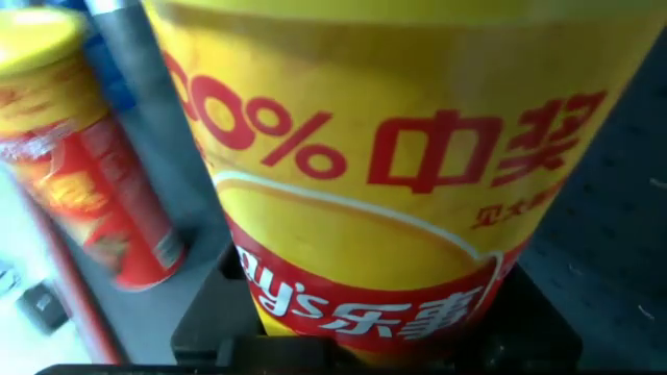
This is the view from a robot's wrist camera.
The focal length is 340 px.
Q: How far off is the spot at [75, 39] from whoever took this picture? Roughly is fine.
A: About 167mm from the camera.
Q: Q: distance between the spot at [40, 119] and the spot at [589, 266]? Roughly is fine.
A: ~358mm
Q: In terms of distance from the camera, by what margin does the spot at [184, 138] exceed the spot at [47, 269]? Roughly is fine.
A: Around 143mm deeper.
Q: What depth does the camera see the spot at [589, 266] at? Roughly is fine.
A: It's 251mm away.
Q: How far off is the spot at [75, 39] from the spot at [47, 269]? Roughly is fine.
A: They're about 259mm apart.
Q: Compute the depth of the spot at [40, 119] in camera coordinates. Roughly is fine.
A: Depth: 166mm.
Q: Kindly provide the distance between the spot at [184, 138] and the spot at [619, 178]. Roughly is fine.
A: Around 462mm.
